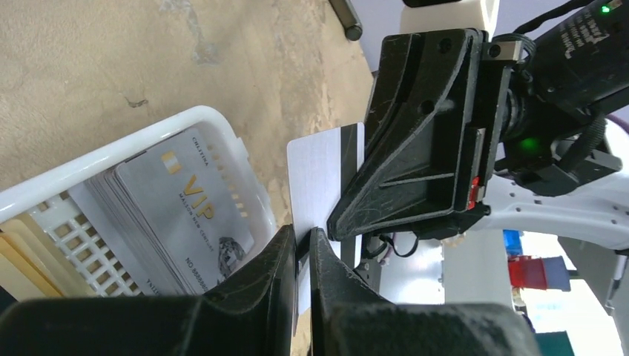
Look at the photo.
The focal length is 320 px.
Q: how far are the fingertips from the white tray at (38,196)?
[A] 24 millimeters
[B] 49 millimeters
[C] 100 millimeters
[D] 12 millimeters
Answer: C
